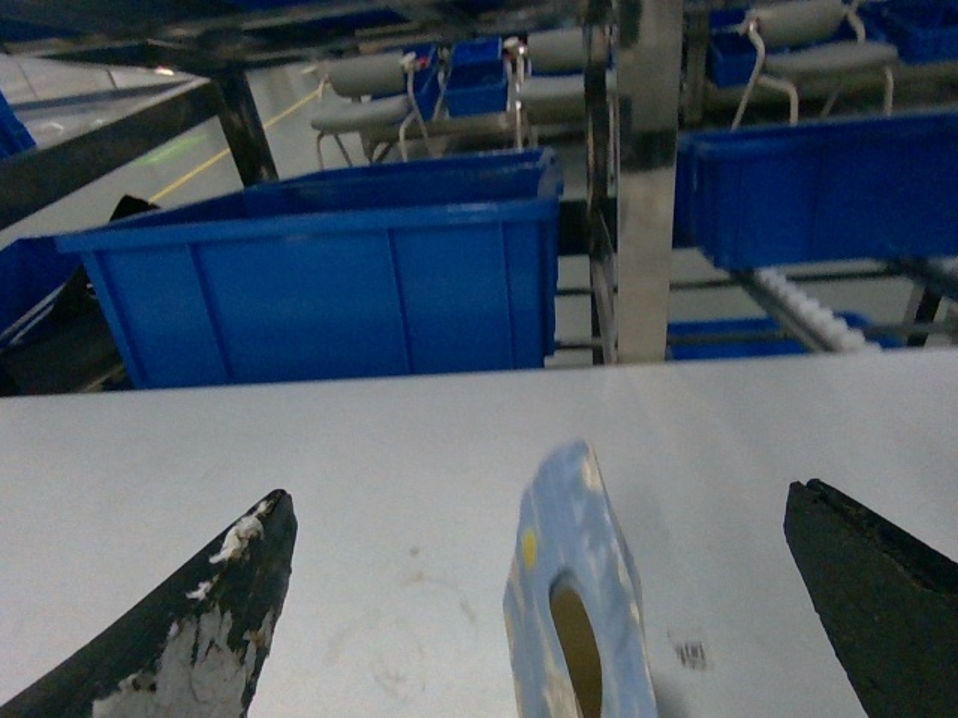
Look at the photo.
the bag located at (575, 600) relative to gripper = Right 0.6 inches / down 2.9 inches / forward 1.5 inches
